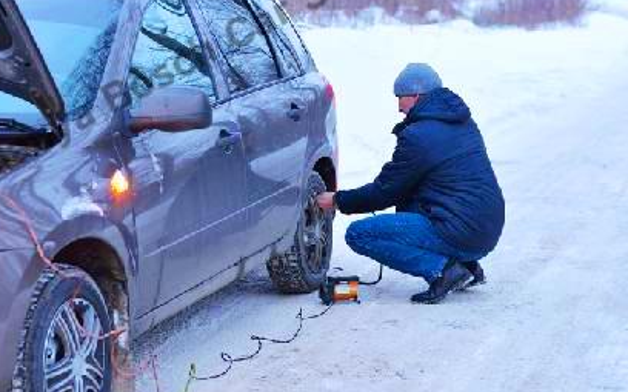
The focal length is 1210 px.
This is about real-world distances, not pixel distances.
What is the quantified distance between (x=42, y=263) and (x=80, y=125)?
26.4 inches

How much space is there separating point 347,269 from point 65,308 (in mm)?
3585

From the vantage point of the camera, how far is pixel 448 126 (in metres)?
6.82

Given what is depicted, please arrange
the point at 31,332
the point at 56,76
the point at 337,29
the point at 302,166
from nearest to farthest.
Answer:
the point at 31,332 < the point at 56,76 < the point at 302,166 < the point at 337,29

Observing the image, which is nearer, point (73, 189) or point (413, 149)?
point (73, 189)

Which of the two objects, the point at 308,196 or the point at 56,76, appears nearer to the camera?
the point at 56,76

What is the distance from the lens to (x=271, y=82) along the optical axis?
21.1ft

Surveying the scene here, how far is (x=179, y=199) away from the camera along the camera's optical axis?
5.11m

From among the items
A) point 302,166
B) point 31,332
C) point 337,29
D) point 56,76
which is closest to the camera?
point 31,332

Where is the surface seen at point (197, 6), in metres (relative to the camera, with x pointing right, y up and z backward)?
(-0.56, 0.92, -5.86)

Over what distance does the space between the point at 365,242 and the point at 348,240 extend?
0.36ft

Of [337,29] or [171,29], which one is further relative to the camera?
[337,29]

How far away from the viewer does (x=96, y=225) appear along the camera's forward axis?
447 centimetres

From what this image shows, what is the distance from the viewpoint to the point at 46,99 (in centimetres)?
445

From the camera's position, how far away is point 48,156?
4361mm

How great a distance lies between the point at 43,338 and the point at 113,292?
2.16 ft

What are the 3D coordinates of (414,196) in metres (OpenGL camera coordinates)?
(0.57, 0.00, -6.98)

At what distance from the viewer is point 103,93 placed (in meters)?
4.79

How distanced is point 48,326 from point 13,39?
1.02 metres

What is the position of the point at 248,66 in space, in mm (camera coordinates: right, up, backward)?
(-335, 663, -6213)

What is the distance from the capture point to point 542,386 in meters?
5.30

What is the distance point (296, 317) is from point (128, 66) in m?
2.04

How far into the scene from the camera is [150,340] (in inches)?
233
